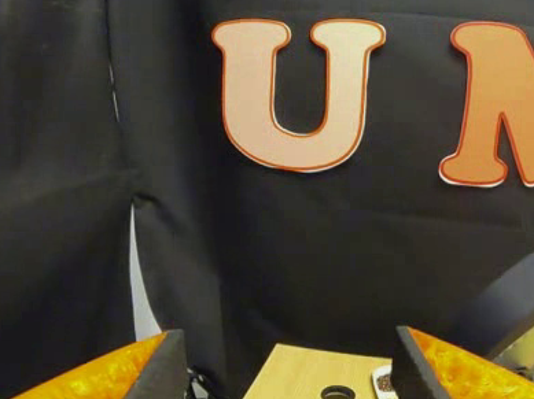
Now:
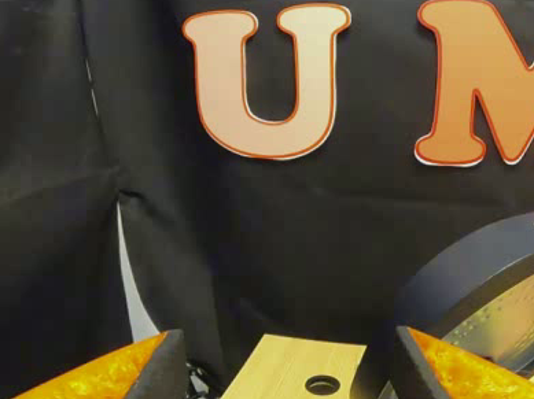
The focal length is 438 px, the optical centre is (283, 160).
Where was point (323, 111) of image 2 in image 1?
[351, 126]
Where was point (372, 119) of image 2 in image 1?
[398, 137]
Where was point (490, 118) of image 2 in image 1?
[513, 141]
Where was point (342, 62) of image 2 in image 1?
[373, 79]
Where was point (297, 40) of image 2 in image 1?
[329, 54]
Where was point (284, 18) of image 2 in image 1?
[318, 31]
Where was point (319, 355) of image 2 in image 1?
[333, 366]
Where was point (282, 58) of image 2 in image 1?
[313, 71]
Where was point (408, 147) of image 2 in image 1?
[432, 166]
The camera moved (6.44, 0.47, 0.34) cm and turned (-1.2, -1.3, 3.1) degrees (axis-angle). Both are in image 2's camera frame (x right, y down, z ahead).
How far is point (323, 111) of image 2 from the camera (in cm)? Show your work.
Same point in image 1: (351, 126)
Lens distortion: too large to triangulate
Depth ≈ 77.2 cm
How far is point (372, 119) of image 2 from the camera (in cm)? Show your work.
Same point in image 1: (398, 137)
Lens distortion: too large to triangulate
Depth ≈ 74.2 cm
